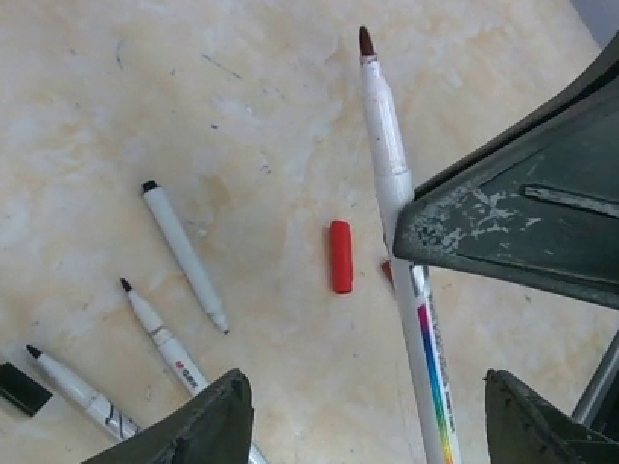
Q1. In top-left-origin pixel coordinates, would checking whether the y of the small red cap at (339,233) is below the y of the black cap at (2,378) numerically return true?
A1. yes

Q2. Which direction word would mislead someone about where the black cap at (2,378) is relative to the small red cap at (339,233), right or left?
A2. right

Q3. To switch this shot from landscape to portrait, suppose you rotate it a quarter turn to the right, clockwise. Would the small red cap at (339,233) then sit above or below the black cap at (2,378)?
A3. below

